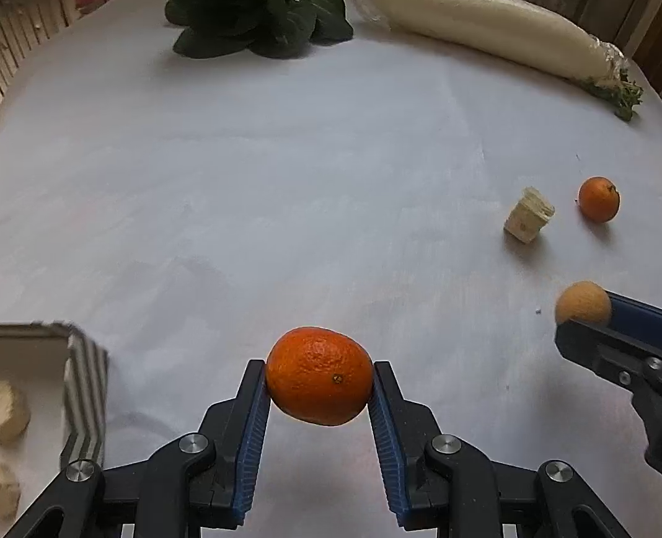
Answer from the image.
Comparing the orange mandarin located at 320,385 with the long wrapped white radish located at 489,30, the object at greater depth is the long wrapped white radish.
In the comparison between the striped tray located at 83,380 and pixel 411,315, the closer to the camera is the striped tray located at 83,380.
distance from the orange mandarin located at 320,385 to pixel 71,187 is roughly 211 mm
Along the camera's viewing axis, pixel 178,382 is 155 mm out.
Pixel 172,344 is at a depth of 163 mm.
The depth of pixel 602,462 exceeds that of pixel 390,472 by 71 mm.
The camera depth at pixel 607,296 is 138 mm.
